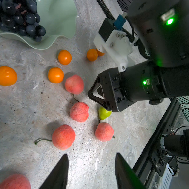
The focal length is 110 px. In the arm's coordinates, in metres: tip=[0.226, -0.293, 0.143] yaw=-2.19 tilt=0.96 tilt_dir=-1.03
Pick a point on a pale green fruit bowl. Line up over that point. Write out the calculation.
Pale green fruit bowl: pixel (57, 17)
Spot straight below the gripper: (55, 150)
Offset right in the image ≈ -0.036 m
Offset up in the image ≈ 0.286 m
Image right, in the arm's axes = (cos(yaw), sin(yaw)) = (cos(-2.19), sin(-2.19)) = (-0.580, -0.814)
Image up, in the arm's axes = (-sin(yaw), cos(yaw)) = (0.814, -0.580)
Move = offset right · image right + offset up · image up = -0.036 · (-0.580, -0.814) + 0.286 · (0.814, -0.580) = (0.254, -0.137) m
New position = tip + move = (0.226, -0.293) + (0.254, -0.137) = (0.480, -0.430) m
Length of the move = √(0.254² + (-0.137)²) = 0.289 m
Already lined up (within 0.02 m)? 0.289 ≥ 0.02, so no
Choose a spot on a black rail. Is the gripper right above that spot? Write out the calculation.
Black rail: pixel (155, 139)
Spot straight below the gripper: (55, 150)
Offset right in the image ≈ 0.342 m
Offset up in the image ≈ 0.023 m
Image right, in the arm's axes = (cos(yaw), sin(yaw)) = (cos(-2.19), sin(-2.19)) = (-0.580, -0.814)
Image up, in the arm's axes = (-sin(yaw), cos(yaw)) = (0.814, -0.580)
Move = offset right · image right + offset up · image up = 0.342 · (-0.580, -0.814) + 0.023 · (0.814, -0.580) = (-0.180, -0.292) m
New position = tip + move = (0.226, -0.293) + (-0.180, -0.292) = (0.046, -0.585) m
Length of the move = √((-0.180)² + (-0.292)²) = 0.343 m
Lined up (within 0.02 m)? 0.343 ≥ 0.02, so no
